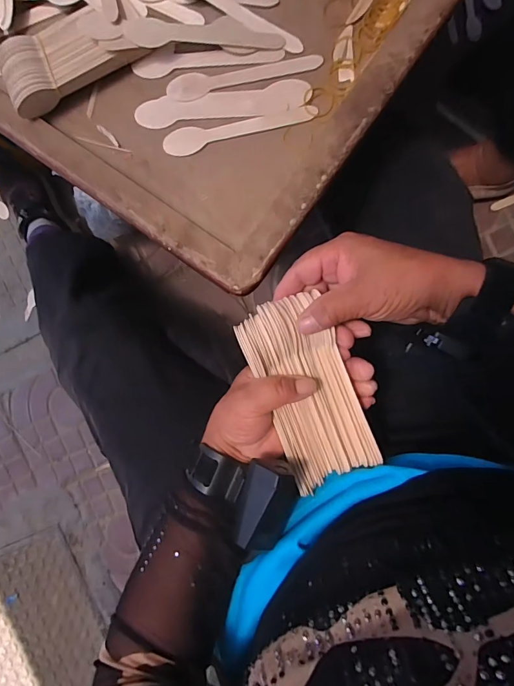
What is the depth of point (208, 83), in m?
0.390
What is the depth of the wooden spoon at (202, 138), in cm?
39.8
